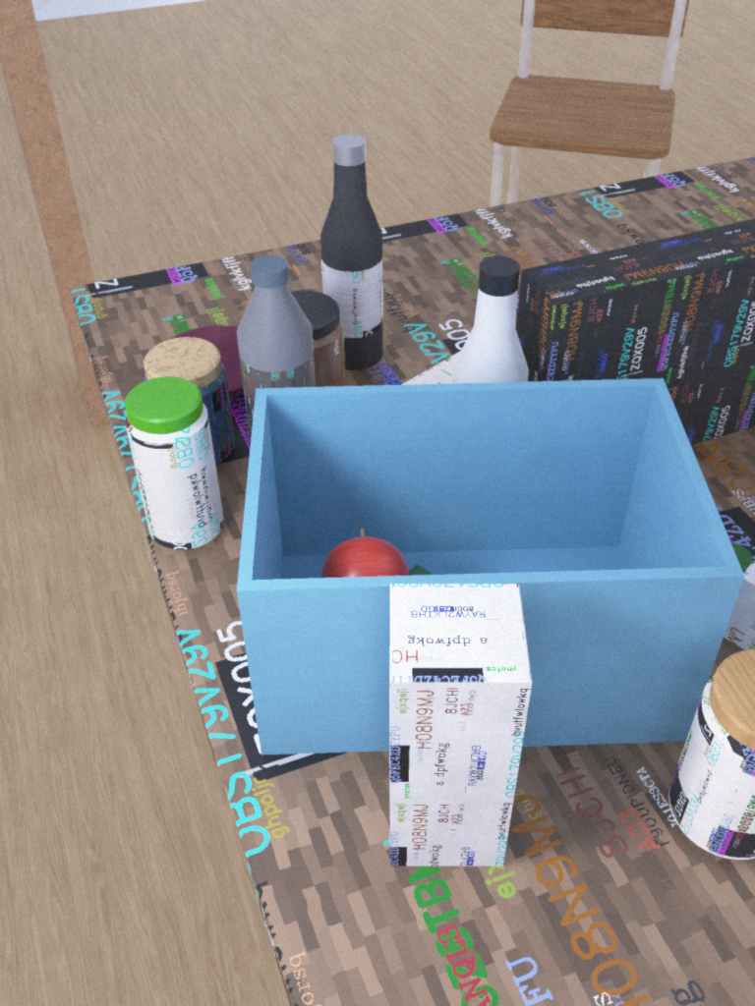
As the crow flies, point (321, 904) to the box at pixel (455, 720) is eighteen centimetres.
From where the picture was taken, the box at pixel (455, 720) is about fifty-four centimetres away.
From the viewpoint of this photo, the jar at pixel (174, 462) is seventy-eight centimetres away.
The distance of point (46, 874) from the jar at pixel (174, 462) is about one hundred four centimetres.
